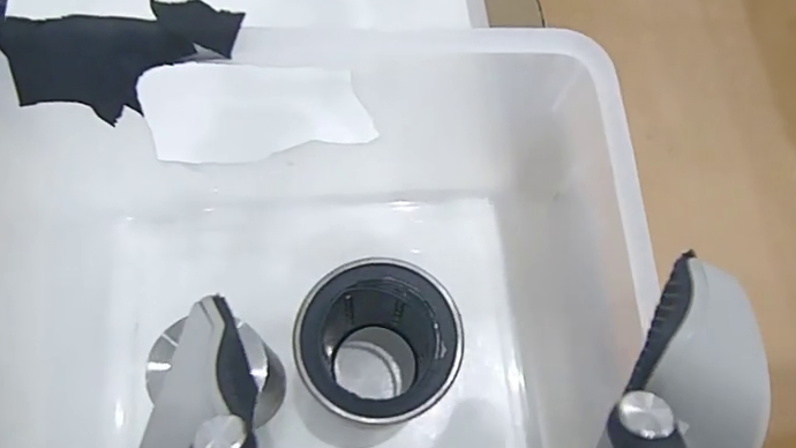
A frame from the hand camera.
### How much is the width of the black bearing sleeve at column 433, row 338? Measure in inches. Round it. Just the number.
2

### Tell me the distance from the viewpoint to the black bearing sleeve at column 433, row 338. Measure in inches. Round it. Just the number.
7

